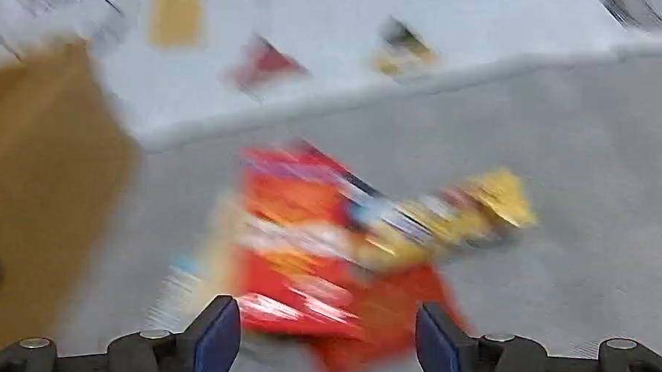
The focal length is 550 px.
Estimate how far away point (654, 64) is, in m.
0.40
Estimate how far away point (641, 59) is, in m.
0.41
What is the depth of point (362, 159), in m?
0.39
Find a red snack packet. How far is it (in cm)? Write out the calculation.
Pixel: (294, 270)
Edge pixels: (236, 244), (349, 241)
Apparent size = sqrt((349 - 236)^2 + (244 - 241)^2) = 113 px
Real size ≈ 6.2 cm
Depth = focal length * real size / apparent size = 550 * 6.2 / 113 = 30.2 cm
